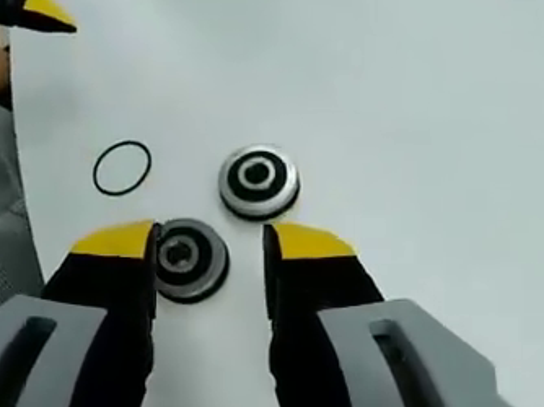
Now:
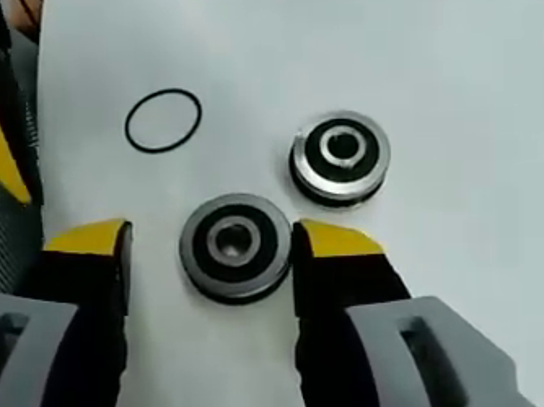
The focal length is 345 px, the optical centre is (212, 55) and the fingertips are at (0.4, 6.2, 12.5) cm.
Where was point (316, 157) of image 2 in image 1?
[236, 184]
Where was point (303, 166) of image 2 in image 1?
[227, 193]
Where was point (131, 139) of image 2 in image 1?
[98, 186]
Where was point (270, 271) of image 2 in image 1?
[207, 276]
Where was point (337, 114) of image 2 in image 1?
[251, 148]
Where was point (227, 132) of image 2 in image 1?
[174, 170]
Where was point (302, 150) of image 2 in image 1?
[225, 181]
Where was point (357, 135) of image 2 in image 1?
[268, 163]
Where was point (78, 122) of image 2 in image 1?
[54, 173]
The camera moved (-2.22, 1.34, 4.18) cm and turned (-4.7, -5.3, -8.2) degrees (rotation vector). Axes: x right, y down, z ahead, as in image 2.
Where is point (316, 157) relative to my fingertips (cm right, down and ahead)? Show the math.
Match in image 1: (236, 184)
Lens distortion: too large to triangulate
Estimated depth ≈ 13.2 cm
Right of the camera ≈ 4.3 cm
Down from the camera ≈ 4.1 cm
Offset = (right, down, depth) - fingertips = (4.3, 4.1, 13.2) - (0.4, 6.2, 12.5) = (3.9, -2.1, 0.7) cm
If I closed now, would that point be between the fingertips? no
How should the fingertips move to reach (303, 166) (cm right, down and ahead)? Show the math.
Match in image 1: (227, 193)
Lens distortion: too large to triangulate
Estimated depth ≈ 13.1 cm
Right of the camera ≈ 3.7 cm
Down from the camera ≈ 4.5 cm
Offset = (right, down, depth) - fingertips = (3.7, 4.5, 13.1) - (0.4, 6.2, 12.5) = (3.3, -1.7, 0.6) cm
If I closed now, would that point be between the fingertips? maybe
